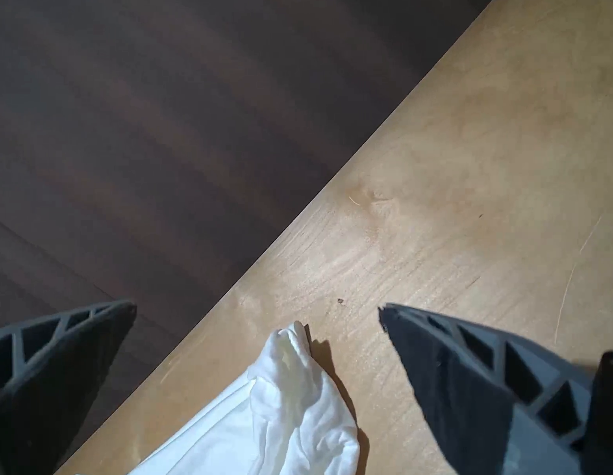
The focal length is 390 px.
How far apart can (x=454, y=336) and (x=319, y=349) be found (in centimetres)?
23.8

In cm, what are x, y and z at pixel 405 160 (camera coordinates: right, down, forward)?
(9.8, -7.4, 37.5)

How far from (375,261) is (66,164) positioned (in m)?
0.895

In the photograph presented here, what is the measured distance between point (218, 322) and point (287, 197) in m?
0.577

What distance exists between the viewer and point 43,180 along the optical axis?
2.944 ft

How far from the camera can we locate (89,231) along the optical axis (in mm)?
985

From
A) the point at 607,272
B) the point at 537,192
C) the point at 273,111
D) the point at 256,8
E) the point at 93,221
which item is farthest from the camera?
the point at 93,221

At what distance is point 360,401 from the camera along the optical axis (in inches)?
10.08

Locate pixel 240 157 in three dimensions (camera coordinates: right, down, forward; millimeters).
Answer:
(-163, -200, 953)

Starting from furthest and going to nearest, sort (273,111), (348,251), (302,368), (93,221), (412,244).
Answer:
(93,221) → (273,111) → (348,251) → (412,244) → (302,368)

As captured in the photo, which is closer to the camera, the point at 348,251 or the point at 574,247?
the point at 574,247

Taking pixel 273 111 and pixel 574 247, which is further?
pixel 273 111

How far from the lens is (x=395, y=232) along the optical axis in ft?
1.073

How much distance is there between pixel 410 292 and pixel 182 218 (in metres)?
0.839

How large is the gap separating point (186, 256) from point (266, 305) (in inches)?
27.82

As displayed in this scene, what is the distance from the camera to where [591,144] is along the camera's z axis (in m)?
0.222

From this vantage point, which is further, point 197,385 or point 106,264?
point 106,264

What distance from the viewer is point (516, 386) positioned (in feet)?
0.255

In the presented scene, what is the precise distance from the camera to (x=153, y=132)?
0.885 meters

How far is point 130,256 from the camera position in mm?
1040

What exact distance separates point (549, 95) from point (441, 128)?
0.330 feet

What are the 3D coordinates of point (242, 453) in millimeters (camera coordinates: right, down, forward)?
(-44, 158, 275)

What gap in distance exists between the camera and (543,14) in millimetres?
320
